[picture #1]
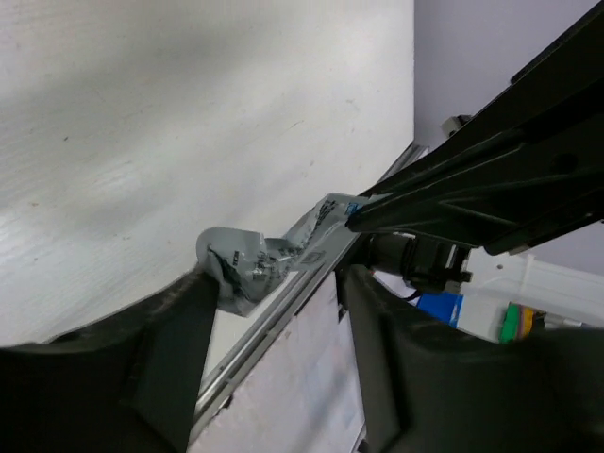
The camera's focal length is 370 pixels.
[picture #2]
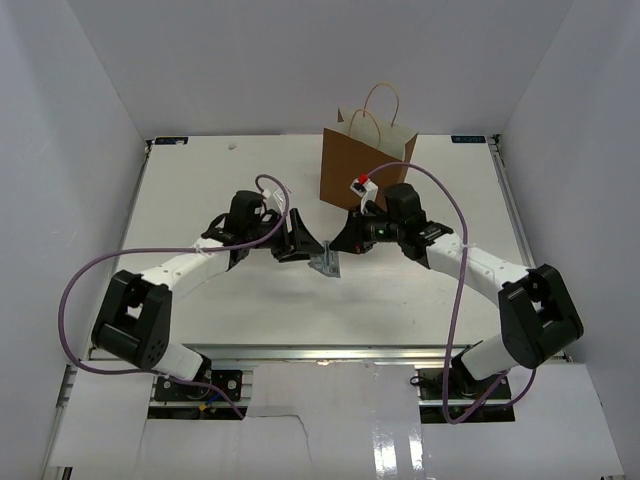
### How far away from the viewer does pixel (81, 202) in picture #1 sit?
20.5cm

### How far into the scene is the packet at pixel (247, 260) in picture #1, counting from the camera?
12.4cm

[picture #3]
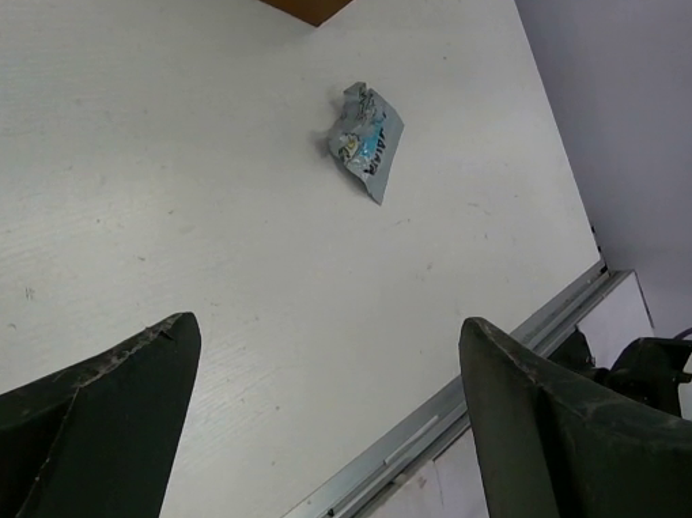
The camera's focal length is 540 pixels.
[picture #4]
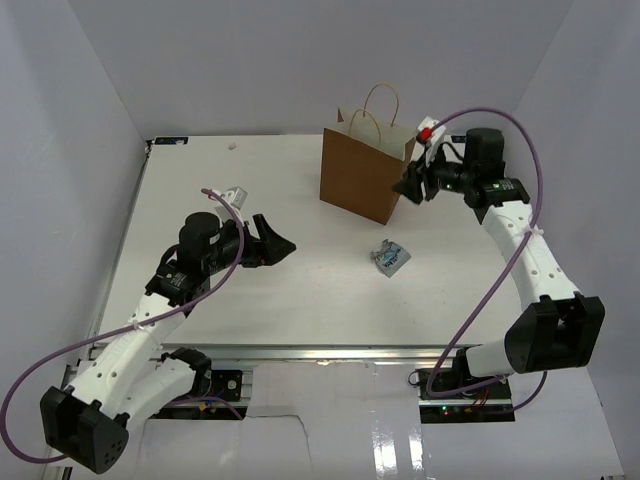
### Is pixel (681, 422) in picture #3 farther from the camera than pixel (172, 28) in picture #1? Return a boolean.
false

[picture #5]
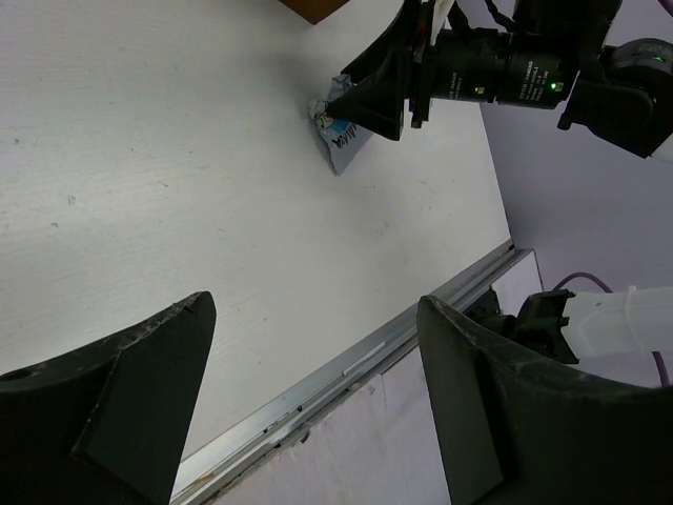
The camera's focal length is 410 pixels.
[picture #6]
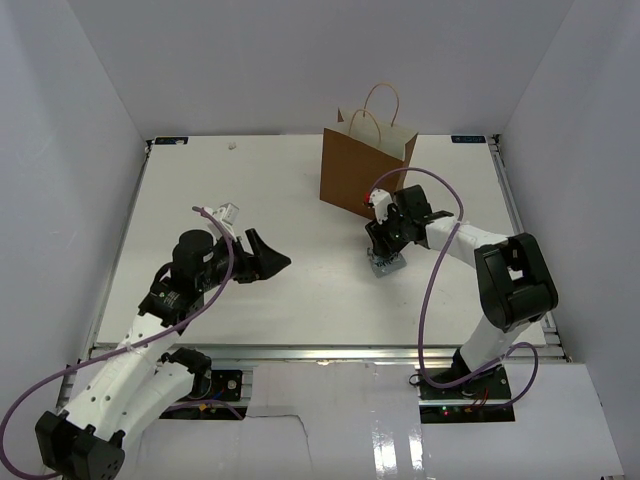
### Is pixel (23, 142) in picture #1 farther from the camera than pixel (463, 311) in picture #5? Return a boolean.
false

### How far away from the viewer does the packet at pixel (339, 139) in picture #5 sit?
43.9cm

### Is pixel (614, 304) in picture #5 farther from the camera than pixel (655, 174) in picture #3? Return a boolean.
false

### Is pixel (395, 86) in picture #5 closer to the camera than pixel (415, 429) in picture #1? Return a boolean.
false

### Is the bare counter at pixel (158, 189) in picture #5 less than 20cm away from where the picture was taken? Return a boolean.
false

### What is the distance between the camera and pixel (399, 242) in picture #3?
48.4cm

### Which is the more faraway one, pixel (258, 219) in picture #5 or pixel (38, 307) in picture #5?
pixel (258, 219) in picture #5

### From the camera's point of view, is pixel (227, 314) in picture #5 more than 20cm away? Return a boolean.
true

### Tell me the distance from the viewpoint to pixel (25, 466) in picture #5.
6.2cm

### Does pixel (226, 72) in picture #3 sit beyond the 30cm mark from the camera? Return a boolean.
true

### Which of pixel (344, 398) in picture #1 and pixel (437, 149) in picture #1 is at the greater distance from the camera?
pixel (344, 398) in picture #1

